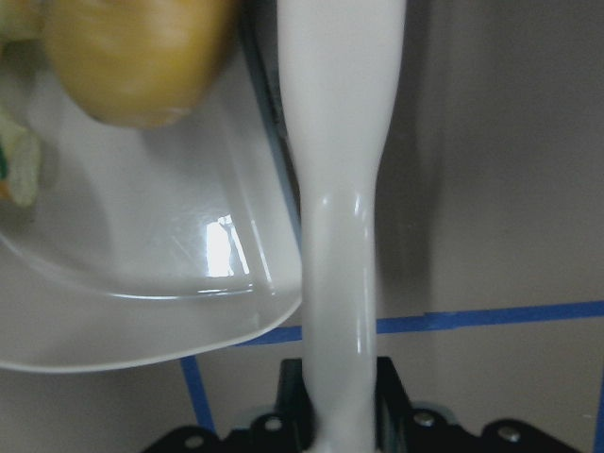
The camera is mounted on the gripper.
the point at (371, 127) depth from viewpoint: 14.2 cm
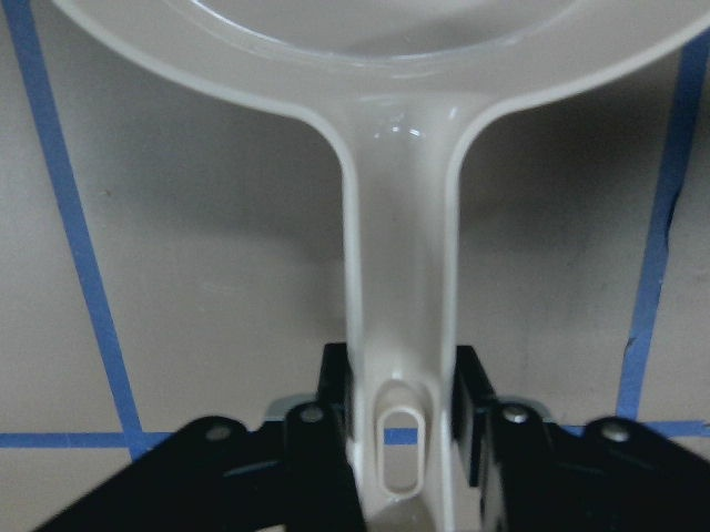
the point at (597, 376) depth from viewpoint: 22.9 cm
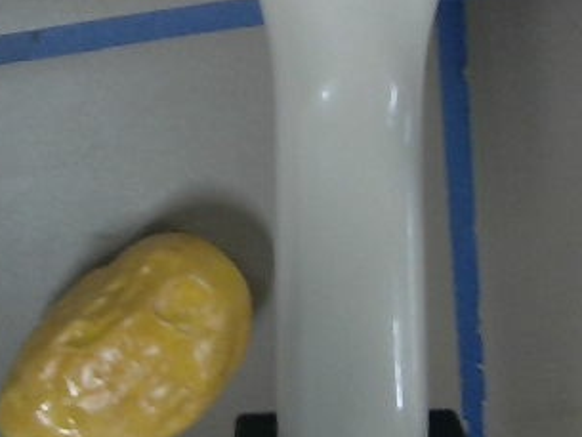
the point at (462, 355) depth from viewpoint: 34.2 cm
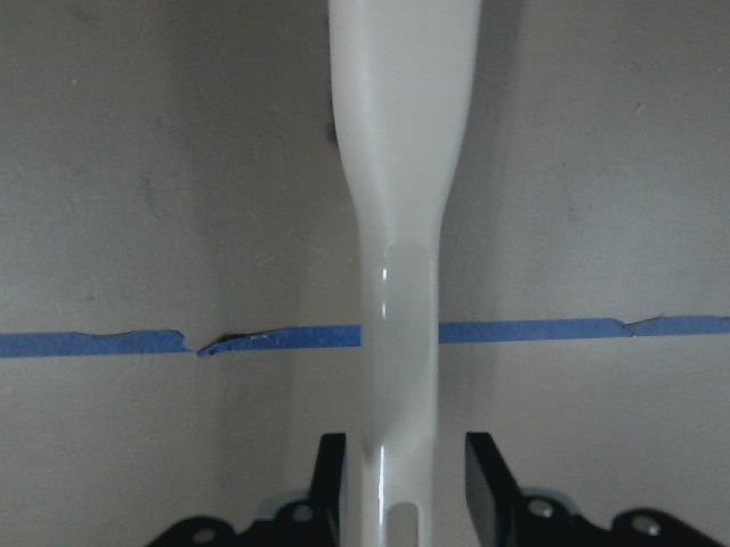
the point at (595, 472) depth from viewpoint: 27.3 cm
